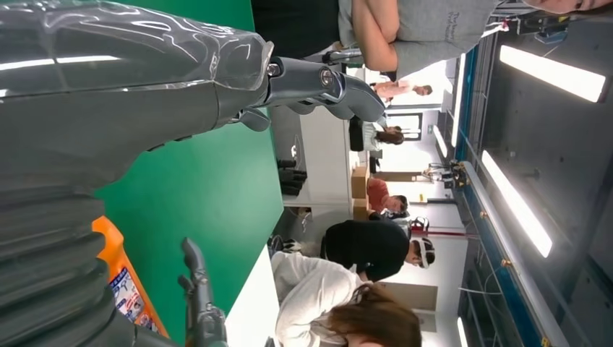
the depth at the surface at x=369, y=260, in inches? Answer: Looks like 78.6 in.
